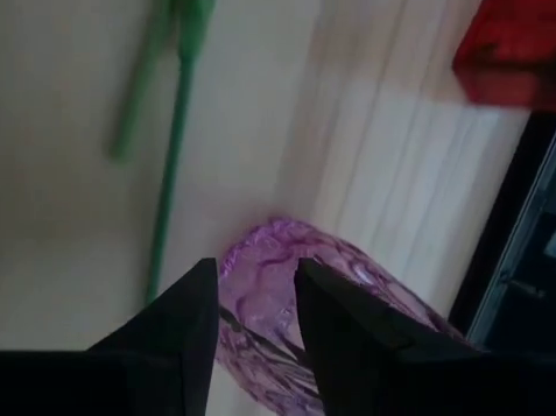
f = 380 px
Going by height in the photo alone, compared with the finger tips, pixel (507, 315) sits lower.
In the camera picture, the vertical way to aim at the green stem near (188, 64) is up.
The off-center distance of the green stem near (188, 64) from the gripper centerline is 2.0 centimeters left.
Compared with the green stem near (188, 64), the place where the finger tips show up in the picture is lower.
